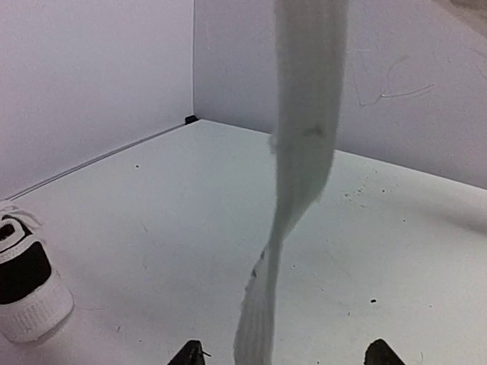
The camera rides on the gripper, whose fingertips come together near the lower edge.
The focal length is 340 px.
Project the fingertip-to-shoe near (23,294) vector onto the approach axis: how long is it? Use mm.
about 75 mm
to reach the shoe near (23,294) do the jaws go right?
no
